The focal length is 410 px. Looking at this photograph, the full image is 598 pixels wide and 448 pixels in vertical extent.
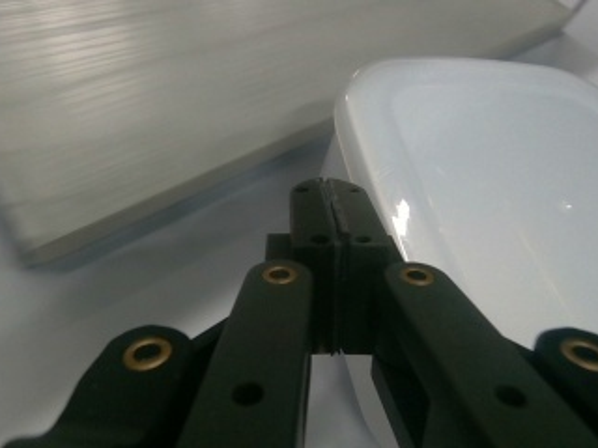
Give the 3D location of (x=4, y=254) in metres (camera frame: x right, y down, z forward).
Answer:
(-0.098, 0.010, 0.134)

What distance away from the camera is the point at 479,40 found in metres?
0.255

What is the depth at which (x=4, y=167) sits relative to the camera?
0.138 m

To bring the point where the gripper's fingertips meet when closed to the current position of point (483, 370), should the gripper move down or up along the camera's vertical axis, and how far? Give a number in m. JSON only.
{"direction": "down", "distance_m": 0.018}

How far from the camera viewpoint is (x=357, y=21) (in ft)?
0.778

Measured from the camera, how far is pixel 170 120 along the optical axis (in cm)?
16.6

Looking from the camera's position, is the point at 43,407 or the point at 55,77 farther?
the point at 55,77

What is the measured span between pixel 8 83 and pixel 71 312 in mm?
98

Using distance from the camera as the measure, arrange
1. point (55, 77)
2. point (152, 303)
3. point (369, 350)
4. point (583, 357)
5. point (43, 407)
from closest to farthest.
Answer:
point (583, 357) → point (369, 350) → point (43, 407) → point (152, 303) → point (55, 77)

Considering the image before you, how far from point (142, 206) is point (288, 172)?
0.065 meters

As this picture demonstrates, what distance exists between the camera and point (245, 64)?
0.195 m

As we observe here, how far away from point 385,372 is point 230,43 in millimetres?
178

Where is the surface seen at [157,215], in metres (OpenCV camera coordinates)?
(-0.054, -0.003, 0.154)

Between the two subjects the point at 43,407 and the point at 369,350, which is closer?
the point at 369,350

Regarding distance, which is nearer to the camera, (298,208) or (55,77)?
(298,208)

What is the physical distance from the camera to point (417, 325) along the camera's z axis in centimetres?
6.4

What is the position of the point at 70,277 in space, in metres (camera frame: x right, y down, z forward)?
(-0.077, 0.018, 0.135)

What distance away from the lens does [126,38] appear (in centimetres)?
18.7

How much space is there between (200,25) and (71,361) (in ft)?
0.542

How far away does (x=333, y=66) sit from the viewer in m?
0.209

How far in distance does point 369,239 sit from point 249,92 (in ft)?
0.399

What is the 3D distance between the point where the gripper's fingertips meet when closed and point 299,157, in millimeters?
83

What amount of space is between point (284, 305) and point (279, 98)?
0.138 meters

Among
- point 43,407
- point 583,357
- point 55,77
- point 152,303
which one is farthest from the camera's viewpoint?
point 55,77

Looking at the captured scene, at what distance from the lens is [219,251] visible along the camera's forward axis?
15.3 cm

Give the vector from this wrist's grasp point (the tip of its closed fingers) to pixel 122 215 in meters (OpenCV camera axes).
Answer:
(-0.070, -0.005, 0.028)

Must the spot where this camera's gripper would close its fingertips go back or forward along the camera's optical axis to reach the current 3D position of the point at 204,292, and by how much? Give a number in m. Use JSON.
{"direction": "forward", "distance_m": 0.031}
